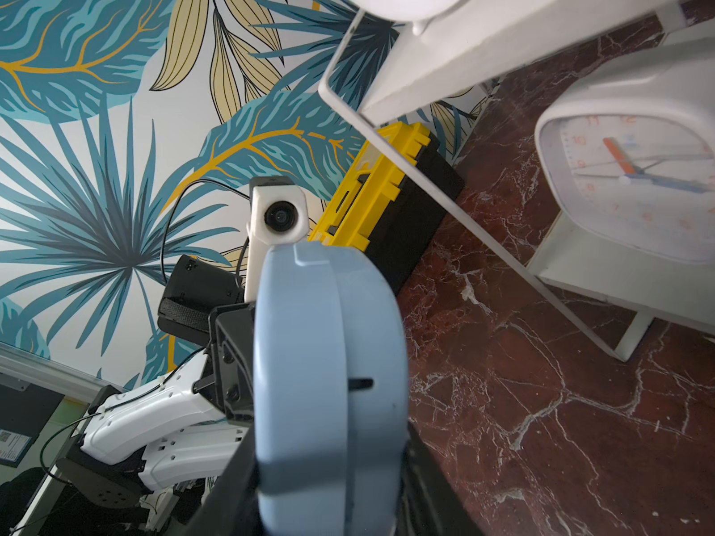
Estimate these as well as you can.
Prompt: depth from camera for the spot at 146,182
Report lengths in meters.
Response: 0.533 meters

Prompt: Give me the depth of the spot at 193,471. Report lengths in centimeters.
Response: 37.8 centimeters

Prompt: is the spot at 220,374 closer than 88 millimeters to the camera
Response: no

